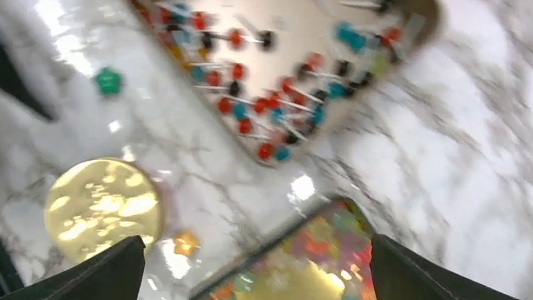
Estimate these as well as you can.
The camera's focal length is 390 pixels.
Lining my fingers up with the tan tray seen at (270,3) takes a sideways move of 0.7 cm right.
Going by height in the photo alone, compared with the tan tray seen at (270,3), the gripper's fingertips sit lower.
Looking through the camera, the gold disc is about 28.4 cm away.
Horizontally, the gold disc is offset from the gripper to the left.
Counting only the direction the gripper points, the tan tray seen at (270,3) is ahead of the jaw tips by 26.2 cm.
